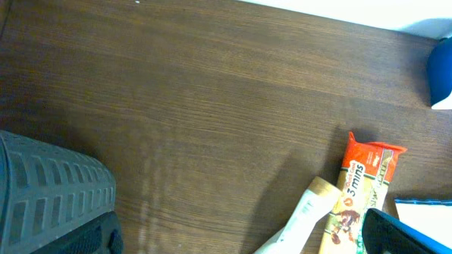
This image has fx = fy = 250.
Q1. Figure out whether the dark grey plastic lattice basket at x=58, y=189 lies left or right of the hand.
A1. Going by the photo, left.

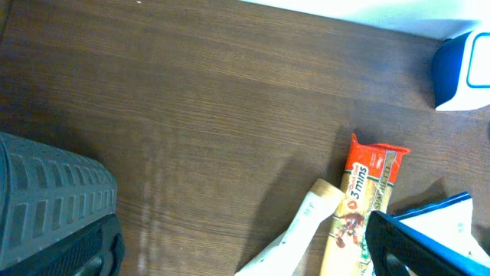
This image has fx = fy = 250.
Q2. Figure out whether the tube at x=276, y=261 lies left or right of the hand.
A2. Going by the photo, right.

